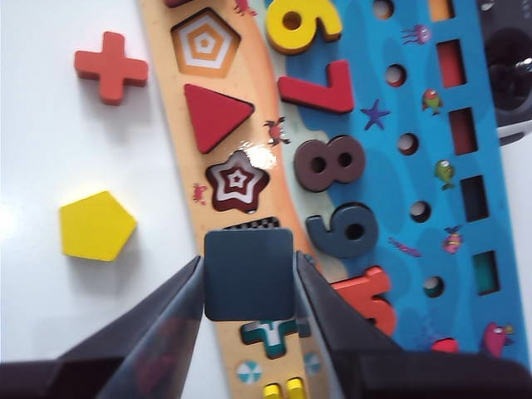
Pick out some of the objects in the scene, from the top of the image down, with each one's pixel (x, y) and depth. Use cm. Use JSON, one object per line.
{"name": "red cross block", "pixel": [110, 66], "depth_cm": 18.4}
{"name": "red number seven", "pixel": [337, 97], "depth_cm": 19.8}
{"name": "red triangle block", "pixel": [214, 115], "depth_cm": 19.4}
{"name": "wooden puzzle board", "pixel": [361, 139], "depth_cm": 20.7}
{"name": "brown number eight", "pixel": [318, 164], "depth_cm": 20.3}
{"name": "yellow pentagon block", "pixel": [96, 227], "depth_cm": 18.2}

